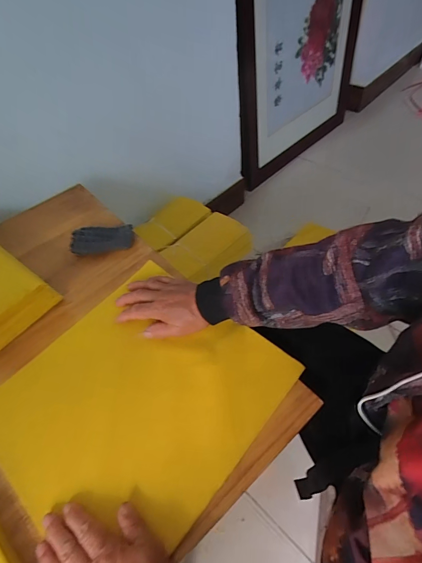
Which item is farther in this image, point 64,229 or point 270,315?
point 64,229

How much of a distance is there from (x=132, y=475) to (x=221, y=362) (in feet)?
0.526

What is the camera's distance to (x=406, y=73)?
182.3 cm

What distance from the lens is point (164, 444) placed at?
0.366 metres

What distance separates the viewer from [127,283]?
0.513 m

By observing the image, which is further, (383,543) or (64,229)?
(64,229)

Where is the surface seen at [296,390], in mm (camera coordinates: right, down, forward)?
(105, 133, 389)

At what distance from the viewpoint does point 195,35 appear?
0.696 m

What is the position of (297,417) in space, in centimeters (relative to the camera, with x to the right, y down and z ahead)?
(10.0, 15.8, 37.0)

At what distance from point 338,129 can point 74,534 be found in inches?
70.75

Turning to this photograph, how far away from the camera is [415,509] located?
21.3cm

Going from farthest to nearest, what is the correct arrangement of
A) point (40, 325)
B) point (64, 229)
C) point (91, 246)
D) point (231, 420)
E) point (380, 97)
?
point (380, 97) → point (64, 229) → point (91, 246) → point (40, 325) → point (231, 420)

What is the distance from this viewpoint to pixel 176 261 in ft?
2.606

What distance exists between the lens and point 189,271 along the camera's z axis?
2.591ft

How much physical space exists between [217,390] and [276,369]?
0.079m

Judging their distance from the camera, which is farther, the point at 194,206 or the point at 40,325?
the point at 194,206

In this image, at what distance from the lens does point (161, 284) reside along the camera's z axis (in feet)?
1.578

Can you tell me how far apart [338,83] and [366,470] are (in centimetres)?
168.5

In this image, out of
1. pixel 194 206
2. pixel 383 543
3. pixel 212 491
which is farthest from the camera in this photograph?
pixel 194 206

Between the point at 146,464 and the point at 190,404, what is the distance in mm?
80

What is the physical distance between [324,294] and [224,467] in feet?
0.716

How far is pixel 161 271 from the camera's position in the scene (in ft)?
1.705

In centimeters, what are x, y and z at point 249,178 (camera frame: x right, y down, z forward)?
(15.9, -42.7, 132.3)
